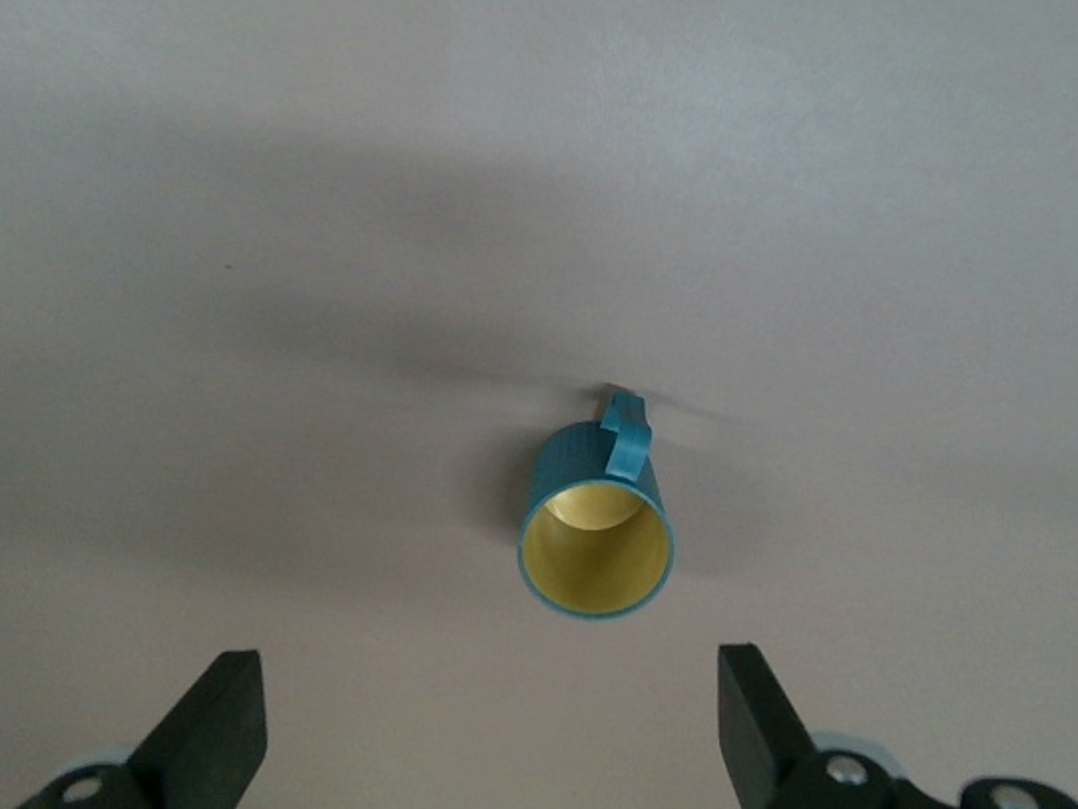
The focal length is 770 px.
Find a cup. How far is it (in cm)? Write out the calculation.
Pixel: (596, 540)
Edge pixels: (569, 425), (610, 616)
Size in the image = √((610 - 569)² + (616 - 425)²) = 195 px
Physical size ≈ 11.5 cm
Distance from the camera = focal length · physical size / size in the image = 770 · 11.5 / 195 = 45.4 cm
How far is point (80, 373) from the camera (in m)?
0.49
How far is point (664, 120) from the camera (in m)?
0.43
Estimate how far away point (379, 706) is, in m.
0.55
